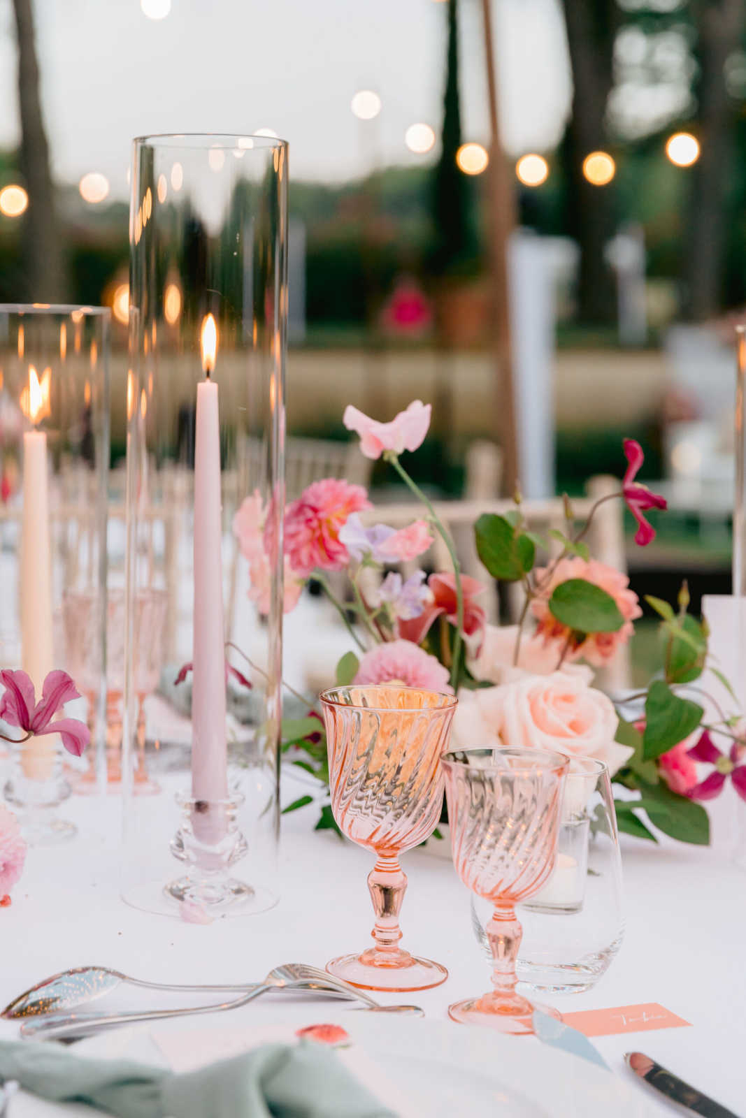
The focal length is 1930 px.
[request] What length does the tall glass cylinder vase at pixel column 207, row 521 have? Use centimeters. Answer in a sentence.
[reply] The object referred to as the tall glass cylinder vase at pixel column 207, row 521 is roughly 40.7 centimeters long.
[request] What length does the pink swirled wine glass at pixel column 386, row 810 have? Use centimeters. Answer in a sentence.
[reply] The object referred to as the pink swirled wine glass at pixel column 386, row 810 is roughly 14.2 centimeters long.
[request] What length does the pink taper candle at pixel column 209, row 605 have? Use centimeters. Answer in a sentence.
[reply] The object referred to as the pink taper candle at pixel column 209, row 605 is roughly 26.8 centimeters long.
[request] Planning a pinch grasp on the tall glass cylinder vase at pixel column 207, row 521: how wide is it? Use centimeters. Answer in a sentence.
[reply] The span of the tall glass cylinder vase at pixel column 207, row 521 from edge to edge is 7.8 centimeters.
